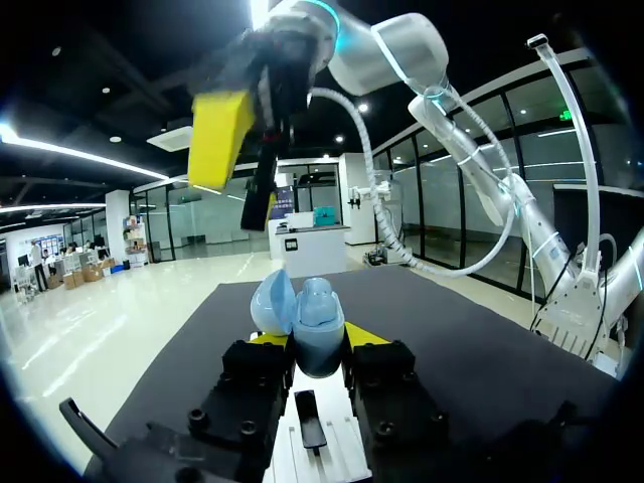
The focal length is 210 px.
From the camera's point of view, which is nearer: point (363, 225) or point (432, 258)?
Answer:
Point (432, 258).
point (170, 378) vs point (317, 221), which is further away
Answer:
Point (317, 221).
What's the z-distance of point (167, 302) from the camera?
Answer:
Around 6.8 ft.
Give me the range from the camera to point (157, 221).
Answer:
Around 14.2 ft.
is point (202, 263) closer than 30 ft to the camera
Answer:
Yep.
distance from point (170, 378) to point (157, 221)?
Answer:
Around 19.6 ft.
